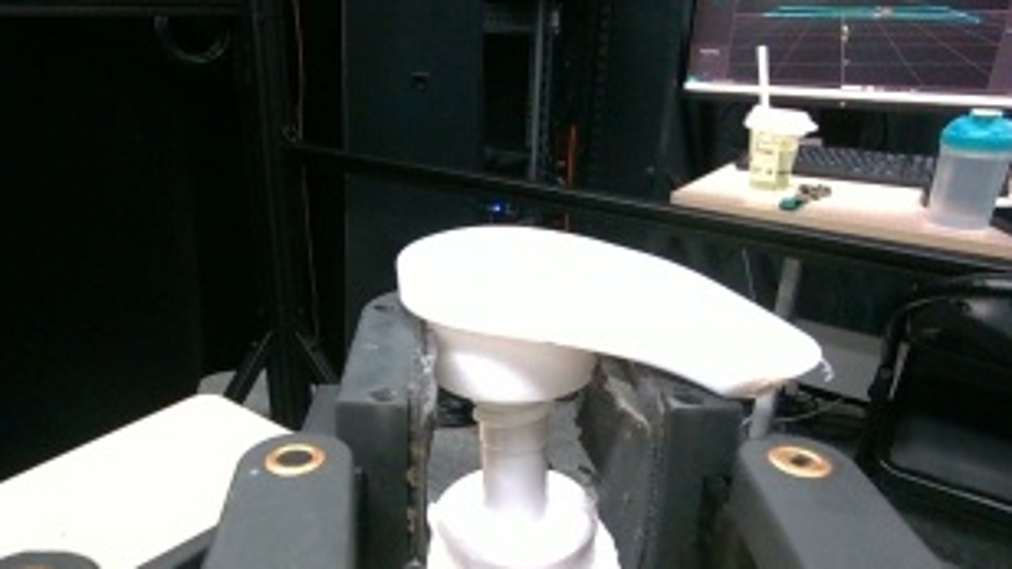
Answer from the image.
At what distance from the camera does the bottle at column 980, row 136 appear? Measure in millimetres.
955 millimetres.
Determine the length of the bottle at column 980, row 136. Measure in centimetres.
I'd guess 16 centimetres.
